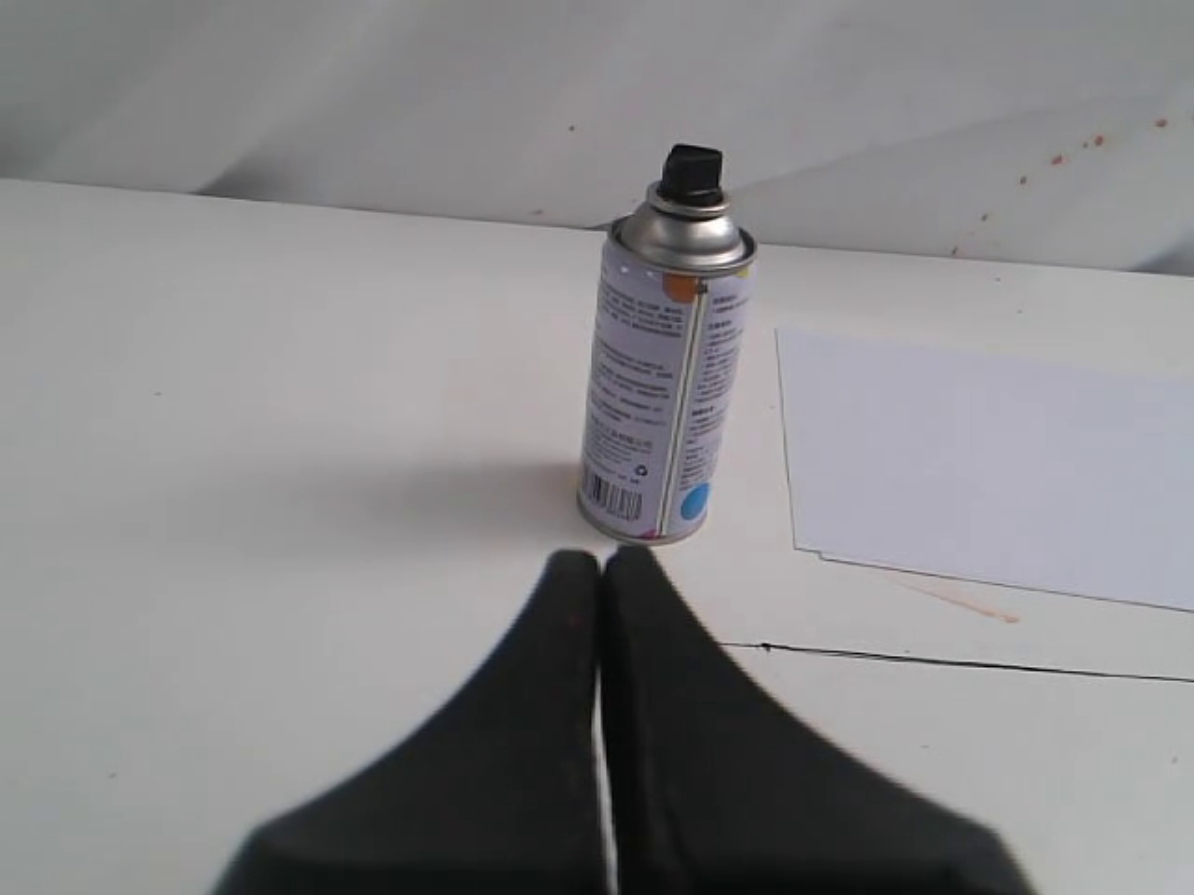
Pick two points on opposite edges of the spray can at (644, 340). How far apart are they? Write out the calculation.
True span: about 5.6 cm
Opposite edges: (594, 332), (738, 356)
Span in pixels = sqrt((738 - 594)^2 + (356 - 332)^2) = 146 px
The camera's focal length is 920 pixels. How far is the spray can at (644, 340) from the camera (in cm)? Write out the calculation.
Depth = focal length * true span / span in pixels = 920 * 5.6 / 146 = 35.3 cm
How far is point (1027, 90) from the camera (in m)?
0.625
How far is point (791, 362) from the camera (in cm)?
54.5
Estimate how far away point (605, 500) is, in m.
0.395
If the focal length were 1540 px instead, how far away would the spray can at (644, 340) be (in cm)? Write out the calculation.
Depth = focal length * true span / span in pixels = 1540 * 5.6 / 146 = 59.1 cm
